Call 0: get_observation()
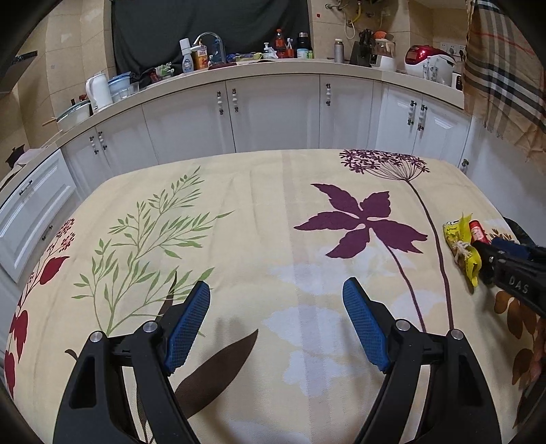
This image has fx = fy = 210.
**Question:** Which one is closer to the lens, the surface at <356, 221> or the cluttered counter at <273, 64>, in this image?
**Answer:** surface at <356, 221>

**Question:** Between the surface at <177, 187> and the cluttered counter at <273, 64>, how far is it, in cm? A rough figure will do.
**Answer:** 80

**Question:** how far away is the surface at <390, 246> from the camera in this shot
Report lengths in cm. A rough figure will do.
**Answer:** 17

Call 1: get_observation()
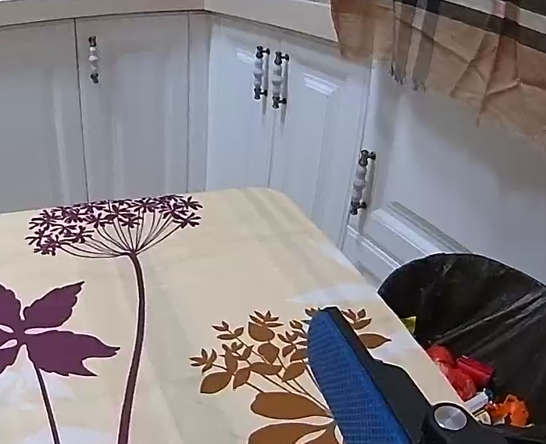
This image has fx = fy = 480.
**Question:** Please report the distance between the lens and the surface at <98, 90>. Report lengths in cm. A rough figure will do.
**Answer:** 109

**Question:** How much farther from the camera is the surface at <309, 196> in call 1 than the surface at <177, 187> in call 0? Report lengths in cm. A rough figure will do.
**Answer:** 71

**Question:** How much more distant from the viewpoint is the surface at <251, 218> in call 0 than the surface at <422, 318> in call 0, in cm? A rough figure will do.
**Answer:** 9

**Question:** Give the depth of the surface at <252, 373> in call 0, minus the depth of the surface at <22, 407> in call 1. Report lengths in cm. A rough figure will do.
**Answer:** -14

